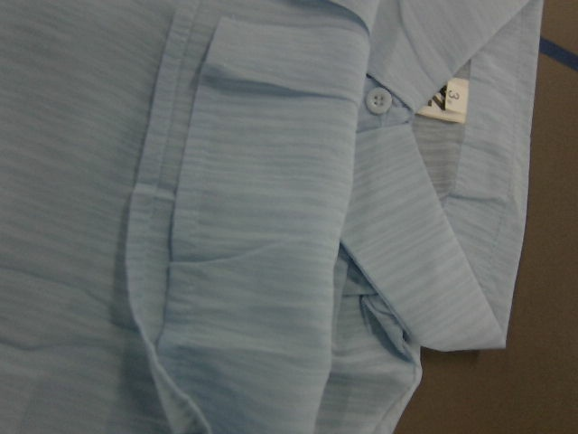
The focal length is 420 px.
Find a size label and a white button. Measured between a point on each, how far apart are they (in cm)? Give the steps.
Size label: pixel (446, 102), depth ≈ 20.4 cm
White button: pixel (377, 100), depth ≈ 19.5 cm
Gap across the image ≈ 3.6 cm
Depth gap = 20.4 − 19.5 = 0.9 cm
Straight-line distance = √(gap across the image² + depth gap²) = √(3.6² + 0.9²) = 3.7 cm
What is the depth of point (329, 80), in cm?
18.5
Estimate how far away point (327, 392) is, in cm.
16.6
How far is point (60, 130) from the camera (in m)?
0.155
